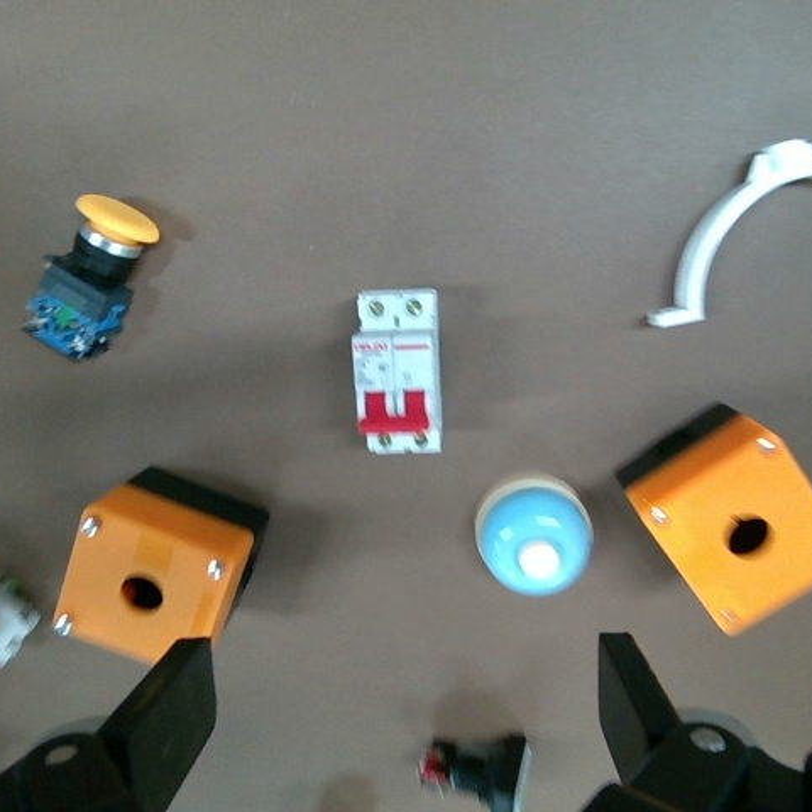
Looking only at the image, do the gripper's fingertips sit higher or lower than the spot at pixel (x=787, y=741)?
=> higher
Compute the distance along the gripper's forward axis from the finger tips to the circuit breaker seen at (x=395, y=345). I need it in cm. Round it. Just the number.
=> 13
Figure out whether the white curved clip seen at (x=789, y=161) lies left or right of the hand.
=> right
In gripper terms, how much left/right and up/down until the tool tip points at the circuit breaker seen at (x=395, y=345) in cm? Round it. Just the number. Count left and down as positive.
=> +1, -7
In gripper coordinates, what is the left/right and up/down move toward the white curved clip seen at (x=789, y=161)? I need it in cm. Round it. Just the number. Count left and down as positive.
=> -17, -16
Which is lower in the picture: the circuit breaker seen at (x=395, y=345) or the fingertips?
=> the fingertips
